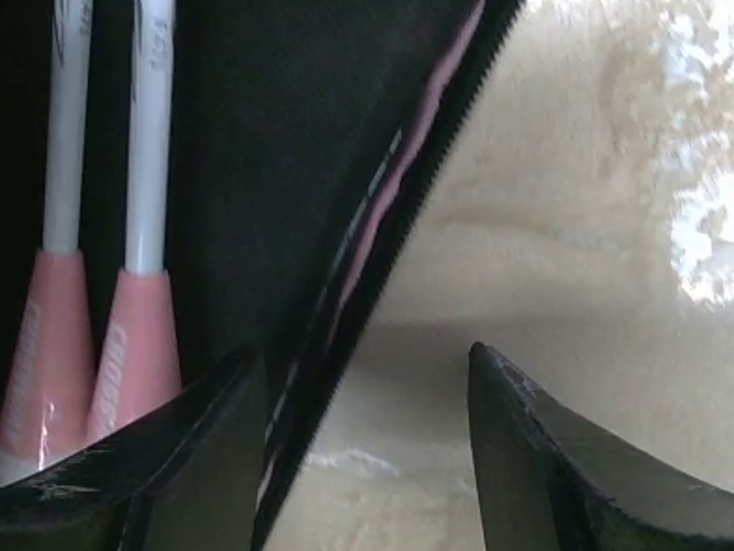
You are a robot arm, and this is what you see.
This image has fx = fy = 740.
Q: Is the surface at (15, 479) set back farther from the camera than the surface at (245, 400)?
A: yes
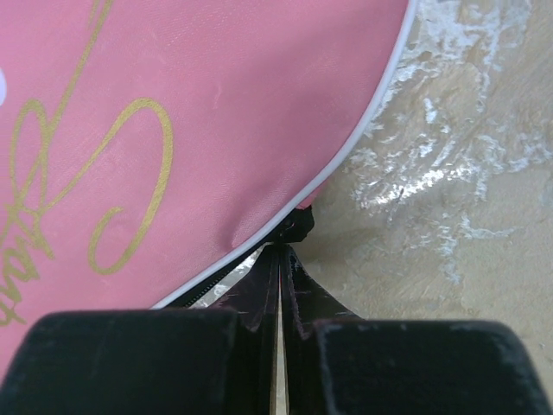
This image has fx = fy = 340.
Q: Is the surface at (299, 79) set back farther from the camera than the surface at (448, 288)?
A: no
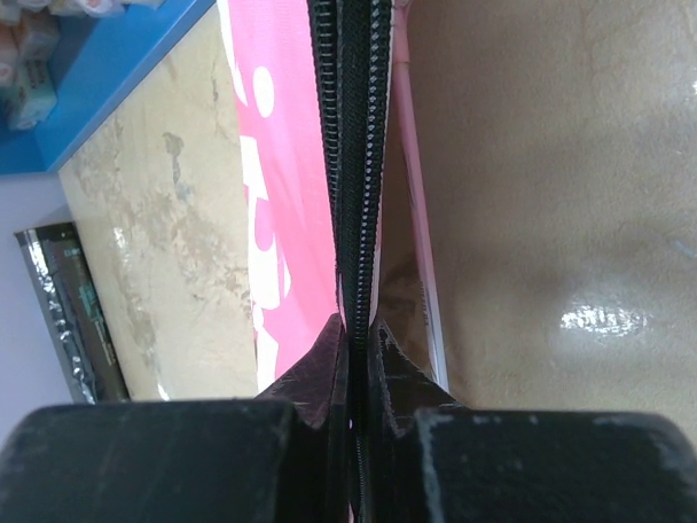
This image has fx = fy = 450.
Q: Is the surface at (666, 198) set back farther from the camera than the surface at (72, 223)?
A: no
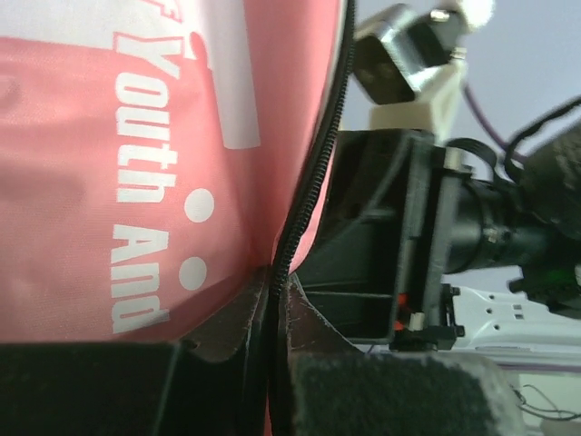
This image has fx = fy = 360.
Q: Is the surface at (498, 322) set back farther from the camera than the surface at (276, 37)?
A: yes
